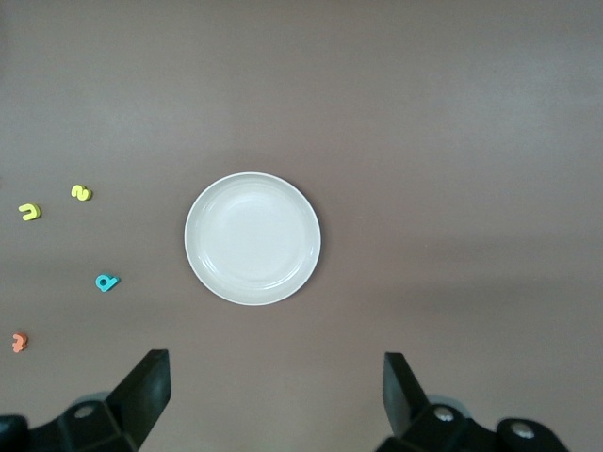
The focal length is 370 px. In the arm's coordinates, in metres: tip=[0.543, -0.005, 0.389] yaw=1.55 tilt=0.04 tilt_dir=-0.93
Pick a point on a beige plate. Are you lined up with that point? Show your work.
Beige plate: pixel (253, 237)
Where the gripper would land: (301, 232)
Gap right in the picture ≈ -0.073 m
Gap up in the picture ≈ -0.009 m
Picture right, in the arm's axes = (cos(yaw), sin(yaw)) = (cos(1.55), sin(1.55)) = (0.021, 1.000)
Picture up, in the arm's axes = (-sin(yaw), cos(yaw)) = (-1.000, 0.021)
Move = gap right * picture right + gap up * picture up = -0.073 * (0.021, 1.000) + (-0.009) * (-1.000, 0.021) = (0.007, -0.073) m
New position = tip + move = (0.543, -0.005) + (0.007, -0.073) = (0.550, -0.078) m
Length of the move = sqrt(0.007^2 + (-0.073)^2) = 0.073 m
Lined up (within 0.02 m)? 0.073 >= 0.02, so no
